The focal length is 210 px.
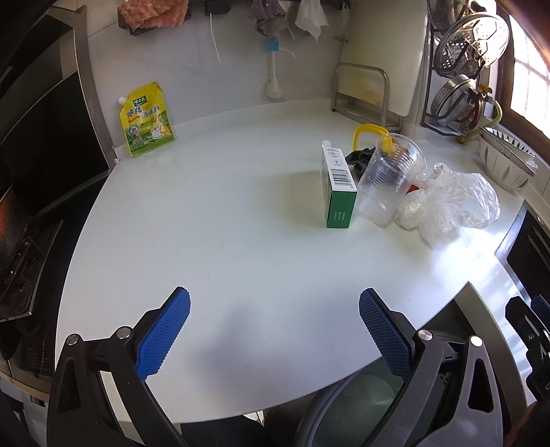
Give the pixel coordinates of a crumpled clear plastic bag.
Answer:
(450, 206)

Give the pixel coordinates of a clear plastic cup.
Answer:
(388, 181)

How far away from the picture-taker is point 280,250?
0.679 ft

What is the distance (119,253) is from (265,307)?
199 mm

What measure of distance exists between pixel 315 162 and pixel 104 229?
1.171 ft

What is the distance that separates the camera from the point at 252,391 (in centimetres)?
11.8

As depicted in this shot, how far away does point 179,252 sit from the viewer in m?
0.21

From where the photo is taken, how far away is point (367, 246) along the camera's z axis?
0.20 meters

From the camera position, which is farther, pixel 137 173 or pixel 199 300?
pixel 137 173

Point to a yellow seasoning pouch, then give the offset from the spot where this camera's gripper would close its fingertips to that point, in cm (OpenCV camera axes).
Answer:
(146, 120), offset (-32.3, -30.9, 27.5)

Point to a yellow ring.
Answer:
(370, 132)

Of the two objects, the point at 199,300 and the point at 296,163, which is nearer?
the point at 199,300

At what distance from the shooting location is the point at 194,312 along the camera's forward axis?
0.16 metres

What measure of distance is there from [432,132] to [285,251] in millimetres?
559

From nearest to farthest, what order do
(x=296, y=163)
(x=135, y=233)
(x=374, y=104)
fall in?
1. (x=135, y=233)
2. (x=296, y=163)
3. (x=374, y=104)

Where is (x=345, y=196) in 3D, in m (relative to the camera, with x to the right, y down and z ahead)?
(0.067, -0.033, 0.193)

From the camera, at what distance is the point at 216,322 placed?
6.21 inches

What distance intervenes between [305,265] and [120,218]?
279 mm

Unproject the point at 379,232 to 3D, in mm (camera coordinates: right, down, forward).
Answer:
(117, 3, 216)

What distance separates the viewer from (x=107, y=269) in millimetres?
195

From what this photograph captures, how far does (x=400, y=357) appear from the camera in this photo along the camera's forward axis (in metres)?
0.06

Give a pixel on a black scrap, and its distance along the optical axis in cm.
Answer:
(361, 160), 25.6 cm
